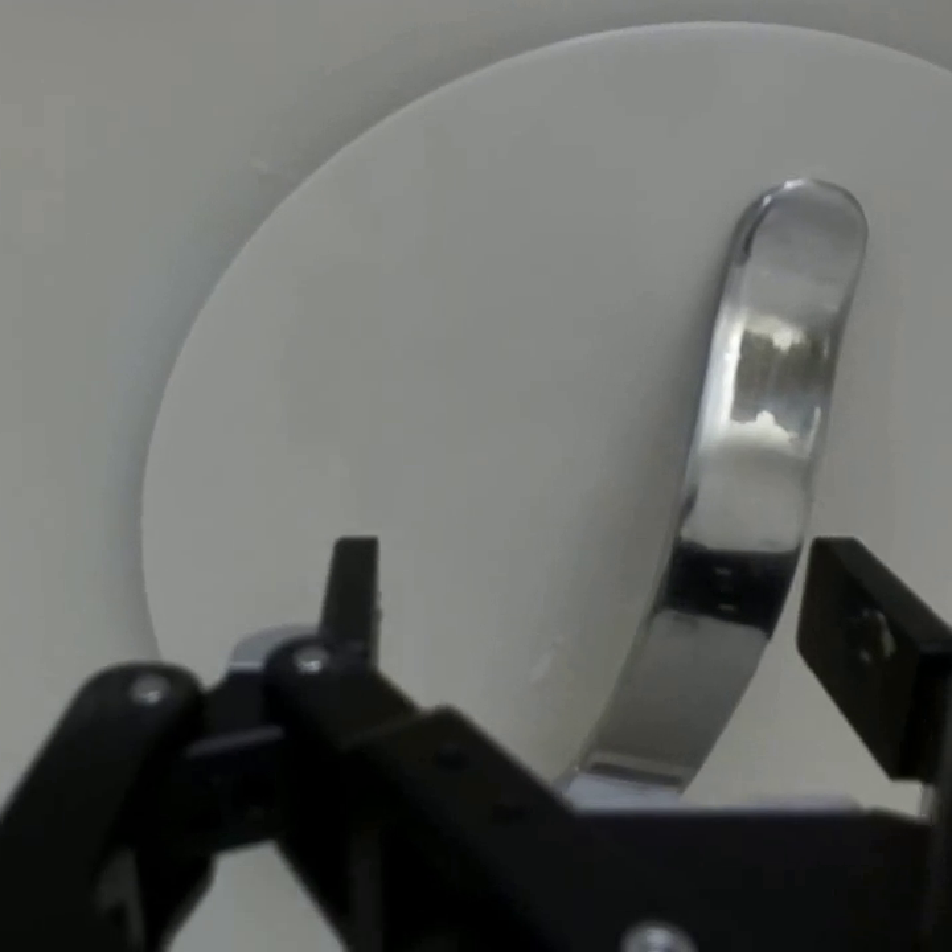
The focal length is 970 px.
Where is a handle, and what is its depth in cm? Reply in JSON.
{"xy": [758, 464], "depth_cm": 17.2}
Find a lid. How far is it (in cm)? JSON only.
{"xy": [456, 331], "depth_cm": 17.9}
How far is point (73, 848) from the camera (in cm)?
8.7
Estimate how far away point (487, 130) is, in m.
0.17
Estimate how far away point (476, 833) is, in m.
0.08
